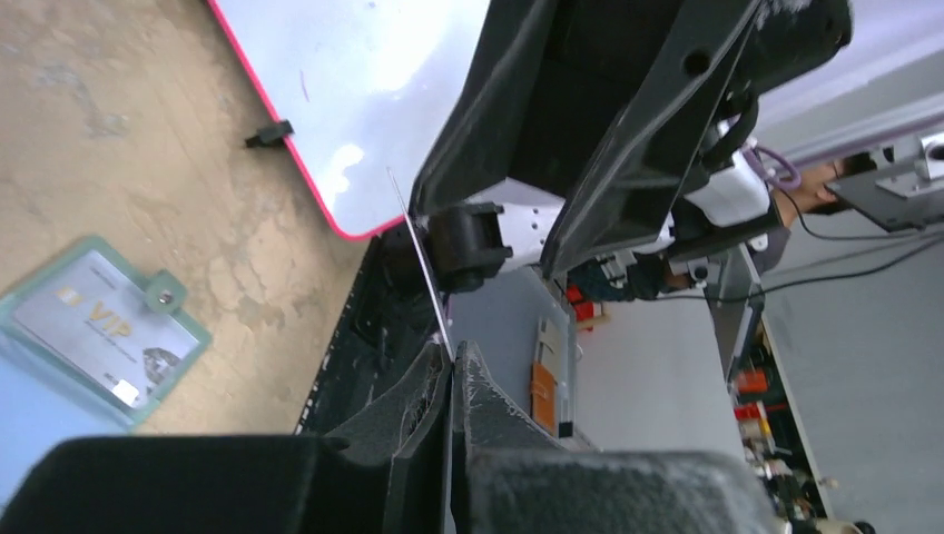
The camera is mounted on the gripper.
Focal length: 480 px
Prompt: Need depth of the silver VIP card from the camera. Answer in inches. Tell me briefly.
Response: Around 12 inches.

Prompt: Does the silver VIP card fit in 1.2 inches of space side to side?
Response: no

